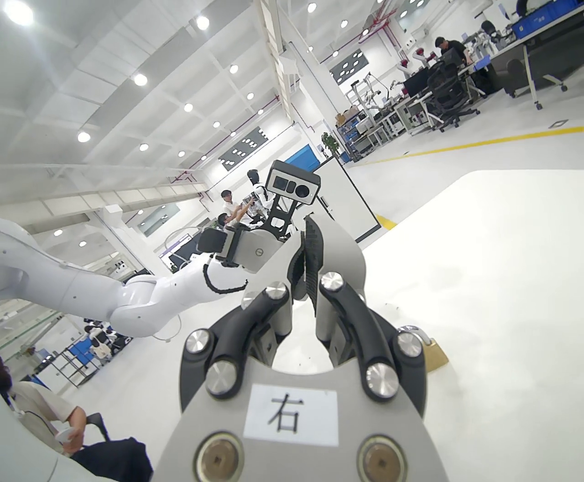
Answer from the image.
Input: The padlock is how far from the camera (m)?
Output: 0.21 m
